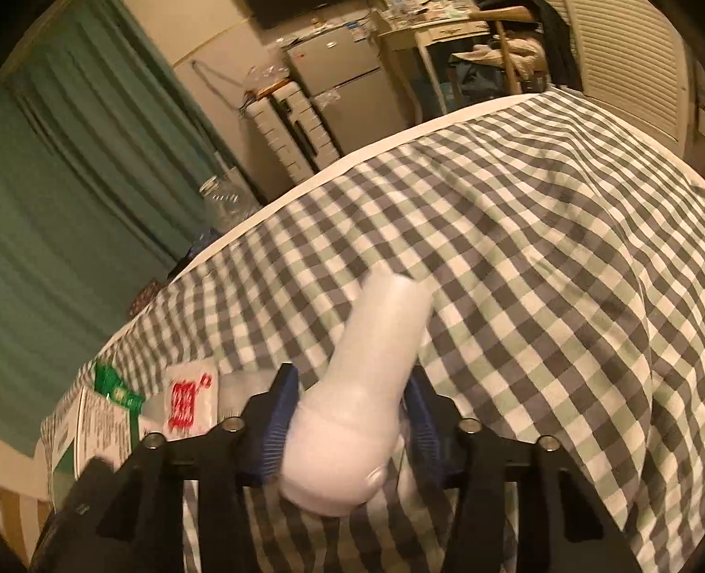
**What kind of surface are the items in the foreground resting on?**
A surface covered with checkered cloth

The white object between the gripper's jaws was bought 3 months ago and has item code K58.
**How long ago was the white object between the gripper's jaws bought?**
It was bought 3 months ago.

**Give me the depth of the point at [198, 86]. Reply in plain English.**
Roughly 113 cm.

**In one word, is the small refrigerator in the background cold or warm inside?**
Unknown

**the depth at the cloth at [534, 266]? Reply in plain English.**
Close to 12 cm.

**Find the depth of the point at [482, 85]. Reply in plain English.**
The depth is 87 cm.

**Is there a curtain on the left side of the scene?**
Yes, a green one.

